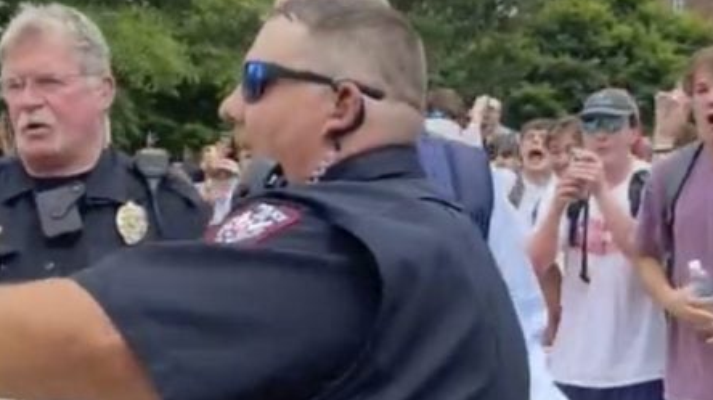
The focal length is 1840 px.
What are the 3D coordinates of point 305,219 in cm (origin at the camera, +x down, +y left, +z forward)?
(2, 6, 232)

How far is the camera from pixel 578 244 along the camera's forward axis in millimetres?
6983

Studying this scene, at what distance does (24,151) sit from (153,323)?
2.08 m

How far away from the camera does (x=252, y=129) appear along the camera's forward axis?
2.57m

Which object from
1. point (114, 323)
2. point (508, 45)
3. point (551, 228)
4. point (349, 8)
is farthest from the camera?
point (508, 45)

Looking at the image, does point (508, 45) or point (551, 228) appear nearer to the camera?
point (551, 228)

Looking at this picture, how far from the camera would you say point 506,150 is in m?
10.9

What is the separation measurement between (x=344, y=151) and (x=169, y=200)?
1809mm

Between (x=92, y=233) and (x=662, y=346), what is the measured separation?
3.14 m

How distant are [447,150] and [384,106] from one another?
1403 mm

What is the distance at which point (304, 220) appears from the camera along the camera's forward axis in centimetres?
232

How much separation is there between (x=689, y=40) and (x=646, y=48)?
223cm

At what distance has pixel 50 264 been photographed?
4.08m

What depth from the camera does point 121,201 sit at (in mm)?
4194

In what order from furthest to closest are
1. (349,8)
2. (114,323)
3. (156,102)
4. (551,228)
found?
(156,102) > (551,228) > (349,8) > (114,323)

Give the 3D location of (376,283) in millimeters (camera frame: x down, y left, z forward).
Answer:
(105, -25, 2314)

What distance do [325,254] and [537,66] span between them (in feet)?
127

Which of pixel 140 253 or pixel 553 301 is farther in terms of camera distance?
pixel 553 301

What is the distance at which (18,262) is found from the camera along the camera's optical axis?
13.4 feet

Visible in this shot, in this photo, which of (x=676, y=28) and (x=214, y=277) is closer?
(x=214, y=277)

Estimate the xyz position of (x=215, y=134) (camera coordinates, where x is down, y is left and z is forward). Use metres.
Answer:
(-0.94, 2.01, 26.39)

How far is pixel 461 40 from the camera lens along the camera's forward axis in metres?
42.7

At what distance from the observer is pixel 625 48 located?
134 feet
